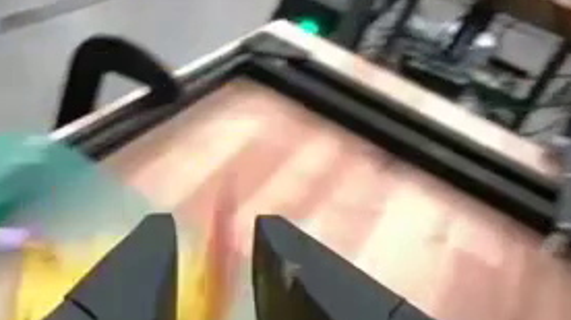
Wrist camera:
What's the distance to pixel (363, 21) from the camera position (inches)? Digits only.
68
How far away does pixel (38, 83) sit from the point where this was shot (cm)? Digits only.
213
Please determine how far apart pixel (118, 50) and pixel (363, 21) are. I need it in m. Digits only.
1.28
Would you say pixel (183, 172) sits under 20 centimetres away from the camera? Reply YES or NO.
NO
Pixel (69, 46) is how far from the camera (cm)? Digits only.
241
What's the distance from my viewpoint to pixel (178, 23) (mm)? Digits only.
2929
